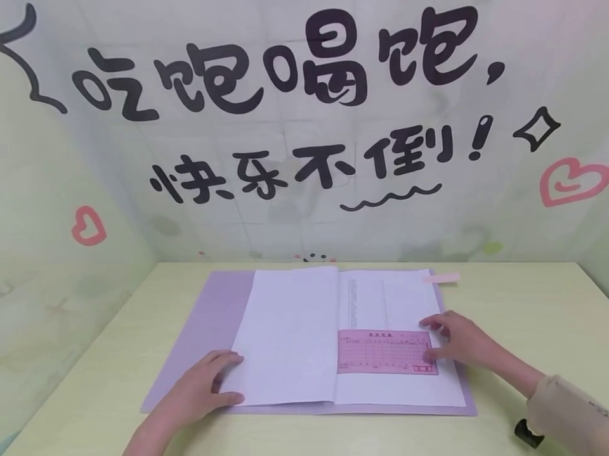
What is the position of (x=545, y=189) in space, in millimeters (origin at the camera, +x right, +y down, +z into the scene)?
(463, -81, 530)

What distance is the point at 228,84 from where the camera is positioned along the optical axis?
468 millimetres

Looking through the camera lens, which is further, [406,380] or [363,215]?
[363,215]

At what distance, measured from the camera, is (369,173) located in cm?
55.8

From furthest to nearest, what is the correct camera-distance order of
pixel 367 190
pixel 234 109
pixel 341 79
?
pixel 367 190 > pixel 234 109 > pixel 341 79

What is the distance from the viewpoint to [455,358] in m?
0.444

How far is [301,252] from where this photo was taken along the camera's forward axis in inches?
28.36

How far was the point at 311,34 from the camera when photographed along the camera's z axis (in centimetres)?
41.7

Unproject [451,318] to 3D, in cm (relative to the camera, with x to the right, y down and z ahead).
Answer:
(24.3, 16.6, 47.7)

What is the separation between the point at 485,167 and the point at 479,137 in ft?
0.222

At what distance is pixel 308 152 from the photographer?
53.5cm

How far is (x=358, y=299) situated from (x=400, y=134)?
0.358 metres

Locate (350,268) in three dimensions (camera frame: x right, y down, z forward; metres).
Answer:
(0.105, 0.101, 0.684)

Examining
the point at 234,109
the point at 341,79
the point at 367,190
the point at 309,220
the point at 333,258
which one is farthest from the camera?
the point at 333,258

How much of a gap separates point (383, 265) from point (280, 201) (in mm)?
287

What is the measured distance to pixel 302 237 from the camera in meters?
0.688

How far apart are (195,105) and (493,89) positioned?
46.3 centimetres

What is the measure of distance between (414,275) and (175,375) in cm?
49.7

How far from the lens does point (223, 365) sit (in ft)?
1.620

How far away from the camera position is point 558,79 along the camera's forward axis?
0.408 meters

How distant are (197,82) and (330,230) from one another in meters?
0.381

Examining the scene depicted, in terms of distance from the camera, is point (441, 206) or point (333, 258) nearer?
point (441, 206)

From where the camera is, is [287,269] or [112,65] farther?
[287,269]
